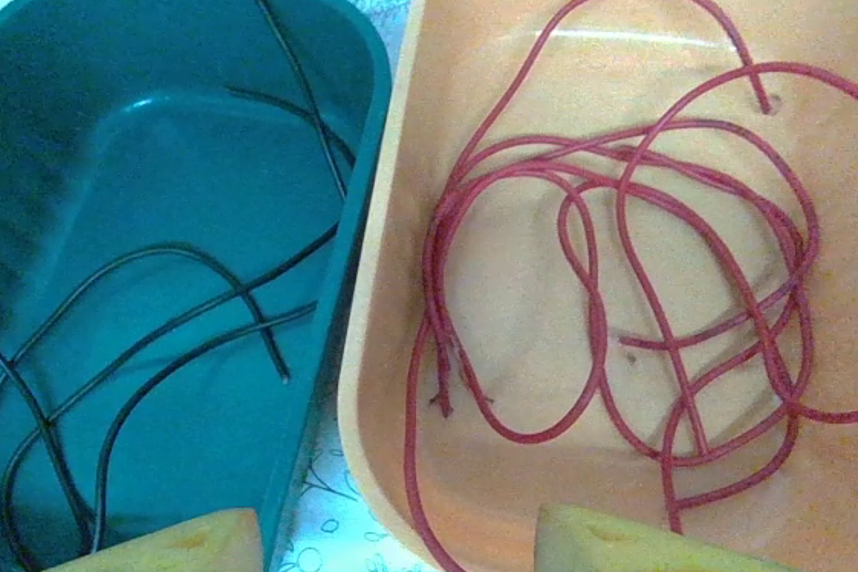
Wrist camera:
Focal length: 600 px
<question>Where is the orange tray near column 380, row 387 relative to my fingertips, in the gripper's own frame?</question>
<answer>0.4 cm to the left / 2.8 cm down / 8.8 cm forward</answer>
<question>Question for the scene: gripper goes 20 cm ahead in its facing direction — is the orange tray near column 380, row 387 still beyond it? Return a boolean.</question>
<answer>false</answer>
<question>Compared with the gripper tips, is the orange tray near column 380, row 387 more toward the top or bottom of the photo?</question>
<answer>top</answer>
